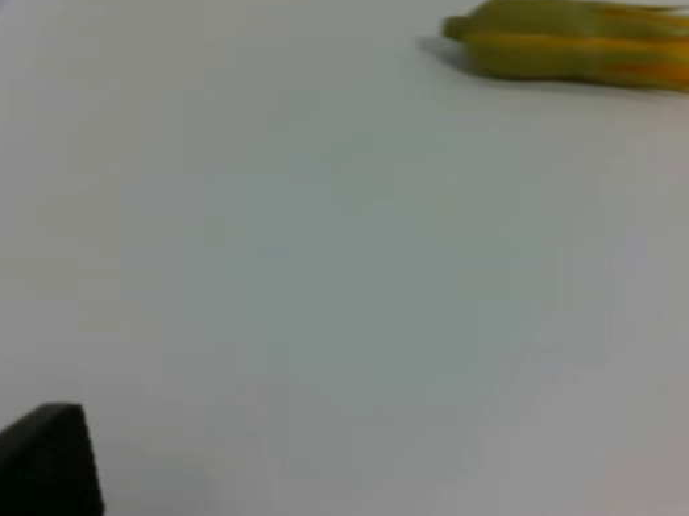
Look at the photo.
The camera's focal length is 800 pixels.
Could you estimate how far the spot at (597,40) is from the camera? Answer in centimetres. 45.5
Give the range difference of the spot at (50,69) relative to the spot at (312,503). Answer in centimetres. 16.8
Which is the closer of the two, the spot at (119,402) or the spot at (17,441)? spot at (17,441)
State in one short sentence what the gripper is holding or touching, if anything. The gripper does not appear to be holding or touching anything.
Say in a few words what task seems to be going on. Possibly reaching for an object
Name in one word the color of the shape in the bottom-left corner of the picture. Black
